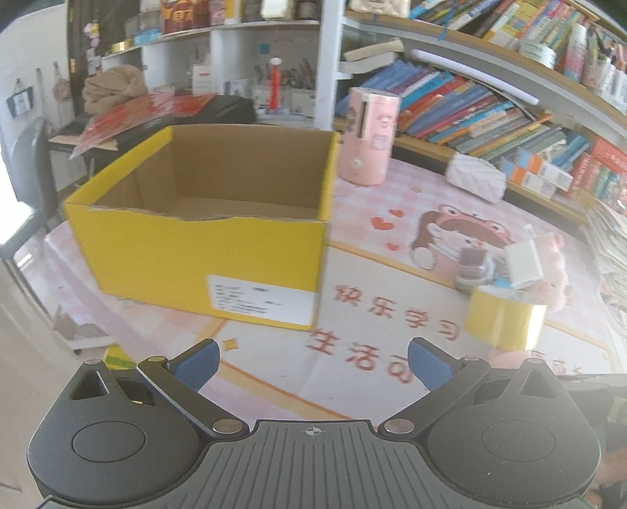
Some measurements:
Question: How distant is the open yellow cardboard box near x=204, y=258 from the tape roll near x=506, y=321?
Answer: In the real scene, the tape roll near x=506, y=321 and the open yellow cardboard box near x=204, y=258 are separated by 24.3 centimeters, point to point.

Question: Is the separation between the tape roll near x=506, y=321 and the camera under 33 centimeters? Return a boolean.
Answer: True

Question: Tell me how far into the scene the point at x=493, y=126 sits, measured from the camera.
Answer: The depth of the point at x=493, y=126 is 52.9 centimeters.

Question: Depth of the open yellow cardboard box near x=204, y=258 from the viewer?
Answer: The camera sees the open yellow cardboard box near x=204, y=258 at a depth of 21.0 centimeters.

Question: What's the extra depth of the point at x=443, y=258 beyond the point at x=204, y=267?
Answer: Measured from the camera, the point at x=443, y=258 sits behind the point at x=204, y=267 by 14.2 centimeters.

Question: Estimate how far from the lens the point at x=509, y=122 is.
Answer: The image puts the point at x=509, y=122 at a depth of 50.2 centimeters.

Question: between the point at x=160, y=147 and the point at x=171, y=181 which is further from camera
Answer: In this photo, of the point at x=160, y=147 and the point at x=171, y=181, the more distant one is the point at x=171, y=181.

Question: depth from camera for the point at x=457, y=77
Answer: From where the picture was taken, the point at x=457, y=77 is about 50.1 centimeters away.

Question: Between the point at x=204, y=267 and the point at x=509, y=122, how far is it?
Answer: The vector from the point at x=509, y=122 to the point at x=204, y=267 has a length of 69.7 centimeters.

